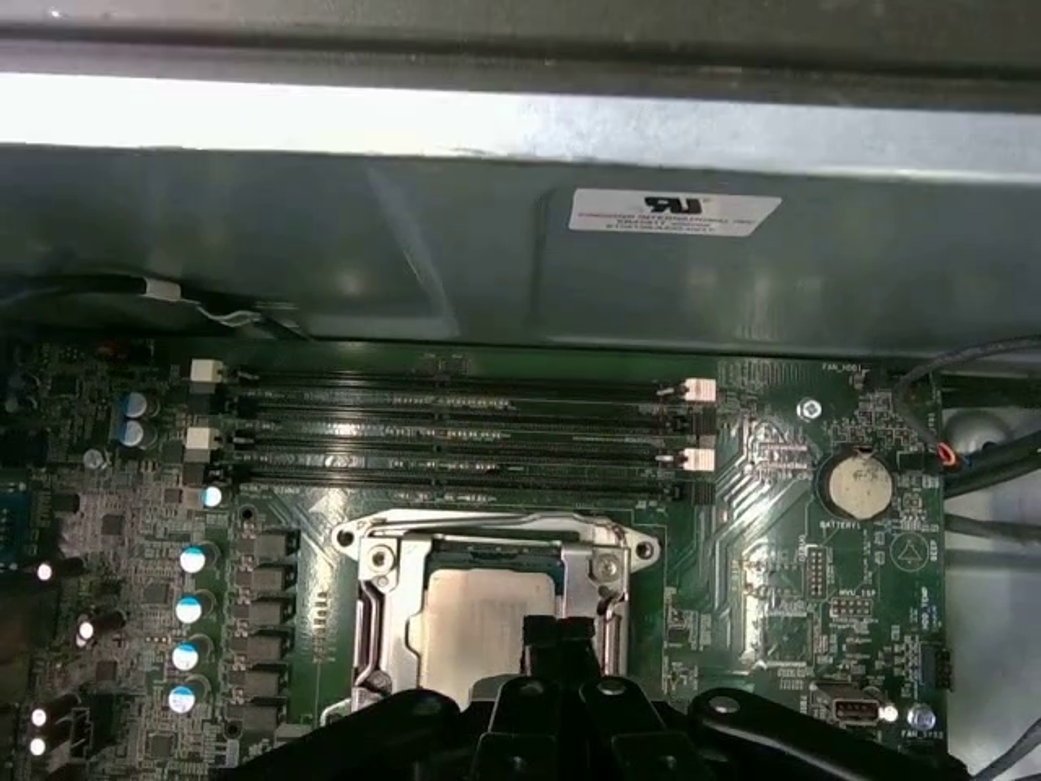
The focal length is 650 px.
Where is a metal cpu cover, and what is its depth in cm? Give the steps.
Location: (449, 581)
Endpoints: (359, 609), (626, 605)
Size in pixels = √((626 − 359)² + (609 − 605)²) = 267 px
Real size ≈ 8.1 cm
Depth = focal length × real size / size in pixels = 650 × 8.1 / 267 = 19.7 cm
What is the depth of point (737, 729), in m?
0.102
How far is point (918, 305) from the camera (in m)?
0.146
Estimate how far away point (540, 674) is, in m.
0.127
